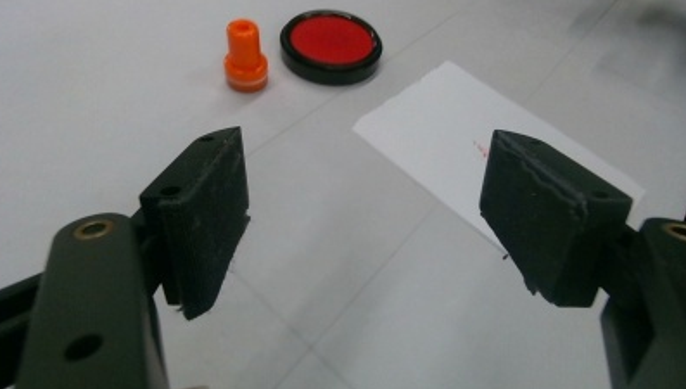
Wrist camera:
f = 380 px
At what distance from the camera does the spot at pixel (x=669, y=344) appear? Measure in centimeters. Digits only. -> 5.6
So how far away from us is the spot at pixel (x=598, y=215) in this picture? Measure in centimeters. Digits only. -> 7.5
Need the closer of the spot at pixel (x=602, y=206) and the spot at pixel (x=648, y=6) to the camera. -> spot at pixel (x=602, y=206)
